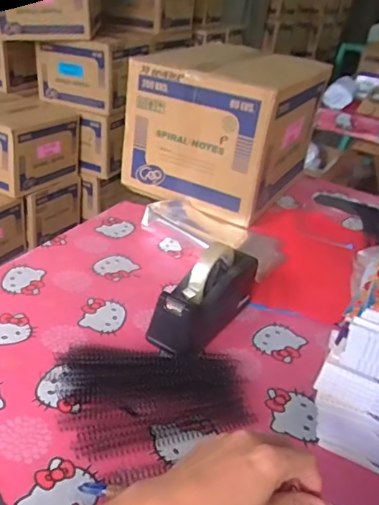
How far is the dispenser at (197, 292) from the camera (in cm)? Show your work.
Endpoints: (156, 346), (249, 255)
Actual span ≈ 19.6 cm
Span in pixels = √((249 − 156)² + (346 − 255)²) = 130 px
Focal length ≈ 490 px
Depth = focal length × actual span / span in pixels = 490 × 19.6 / 130 = 73.9 cm
